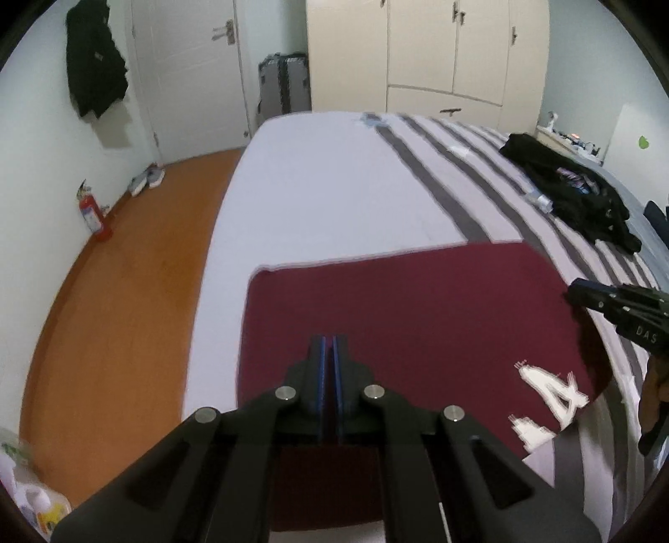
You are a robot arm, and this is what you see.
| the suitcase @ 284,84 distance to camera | 101.4 cm. |
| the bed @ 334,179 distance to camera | 38.1 cm. |
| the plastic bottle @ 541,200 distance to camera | 36.1 cm. |
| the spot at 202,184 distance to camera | 137.0 cm. |
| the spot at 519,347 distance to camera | 14.4 cm. |
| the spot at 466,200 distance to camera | 34.6 cm. |
